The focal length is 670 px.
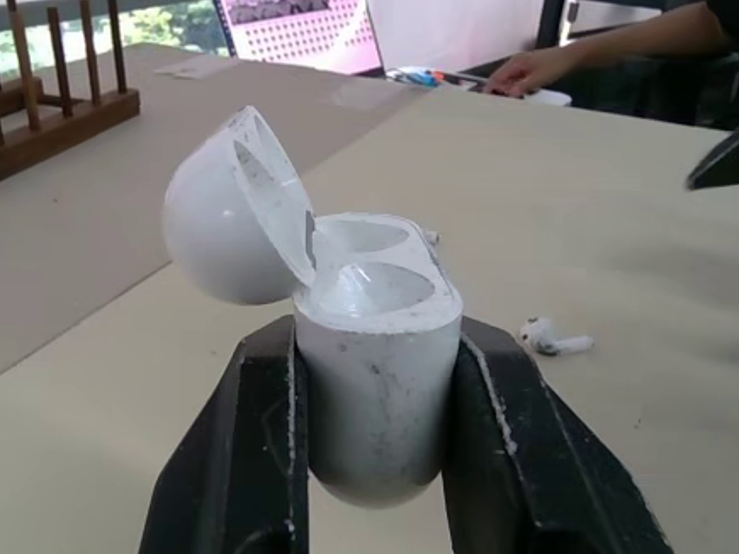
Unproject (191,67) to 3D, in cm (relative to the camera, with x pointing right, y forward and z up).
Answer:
(-18.5, 68.6, 21.7)

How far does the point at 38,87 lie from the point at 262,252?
54.8 cm

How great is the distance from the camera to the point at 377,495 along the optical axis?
8.3cm

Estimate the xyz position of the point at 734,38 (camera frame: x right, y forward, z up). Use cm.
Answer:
(50.2, 96.7, 32.9)

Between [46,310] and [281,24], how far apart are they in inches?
32.93

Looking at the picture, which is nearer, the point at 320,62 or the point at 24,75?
the point at 24,75

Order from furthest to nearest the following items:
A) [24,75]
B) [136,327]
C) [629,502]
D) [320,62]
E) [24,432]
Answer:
[320,62]
[24,75]
[136,327]
[24,432]
[629,502]

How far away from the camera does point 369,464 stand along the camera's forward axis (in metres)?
0.081

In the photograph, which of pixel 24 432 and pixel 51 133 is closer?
pixel 24 432

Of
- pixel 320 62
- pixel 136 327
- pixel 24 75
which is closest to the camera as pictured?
pixel 136 327

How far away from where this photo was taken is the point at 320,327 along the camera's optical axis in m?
0.075

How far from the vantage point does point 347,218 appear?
0.108m

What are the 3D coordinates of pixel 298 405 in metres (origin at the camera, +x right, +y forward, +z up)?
(-0.008, 0.071, -0.014)

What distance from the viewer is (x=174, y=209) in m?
0.076

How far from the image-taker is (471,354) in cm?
8.0

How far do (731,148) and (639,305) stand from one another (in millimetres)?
78

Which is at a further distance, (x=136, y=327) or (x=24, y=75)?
(x=24, y=75)

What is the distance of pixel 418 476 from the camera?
8.3cm

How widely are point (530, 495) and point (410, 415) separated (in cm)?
1.9

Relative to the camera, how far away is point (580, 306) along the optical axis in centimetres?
31.9

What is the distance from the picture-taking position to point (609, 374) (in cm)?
27.5

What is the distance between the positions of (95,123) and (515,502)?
0.497m
